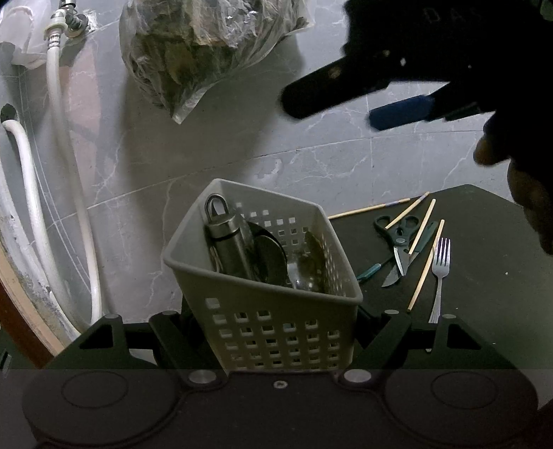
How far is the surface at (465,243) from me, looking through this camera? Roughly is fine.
34 cm
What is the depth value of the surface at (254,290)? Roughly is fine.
10 cm
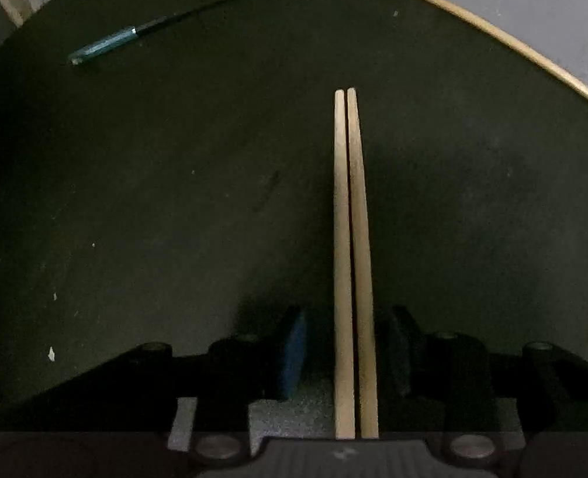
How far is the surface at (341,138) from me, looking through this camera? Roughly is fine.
22 cm
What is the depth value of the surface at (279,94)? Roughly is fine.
23 cm
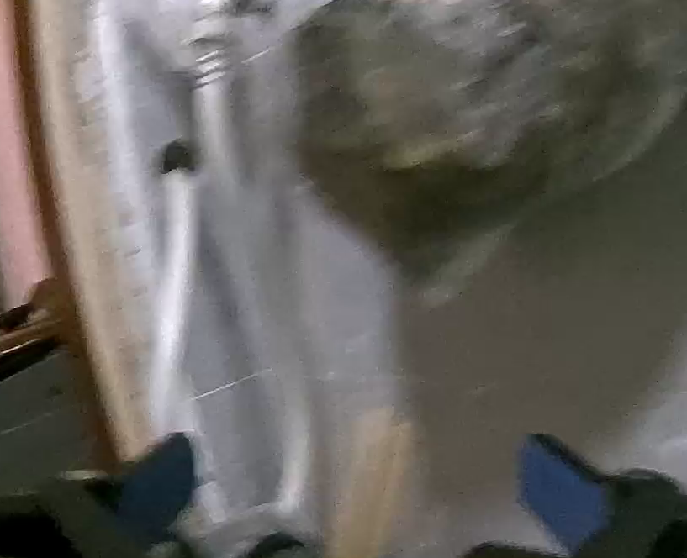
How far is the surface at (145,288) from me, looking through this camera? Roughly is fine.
57 cm
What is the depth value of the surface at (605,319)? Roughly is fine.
38 cm
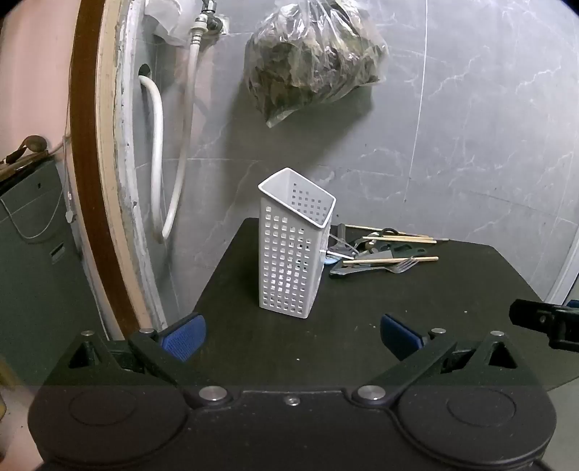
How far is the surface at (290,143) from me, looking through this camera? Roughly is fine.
56 cm
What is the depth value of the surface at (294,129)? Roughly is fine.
55 cm
